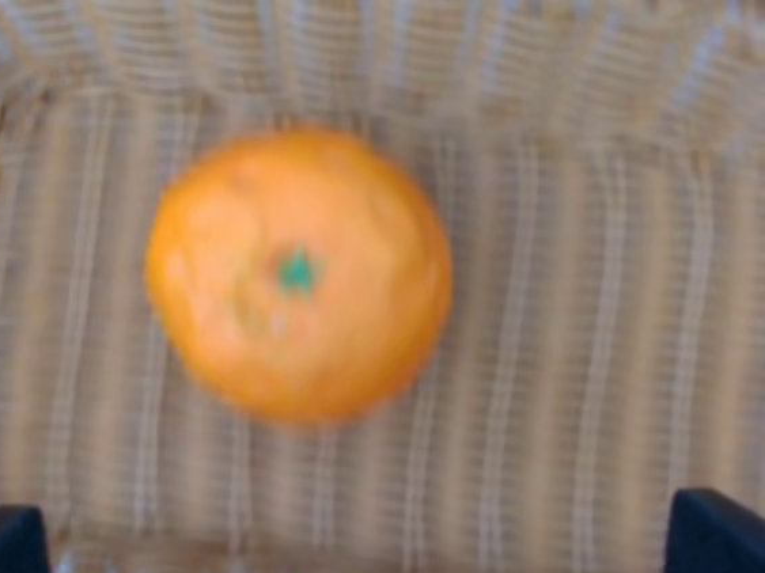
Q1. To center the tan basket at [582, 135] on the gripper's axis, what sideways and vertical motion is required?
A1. Move 2.9 inches to the right and 1.3 inches up.

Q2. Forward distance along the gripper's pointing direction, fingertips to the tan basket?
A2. 6.2 inches or so.

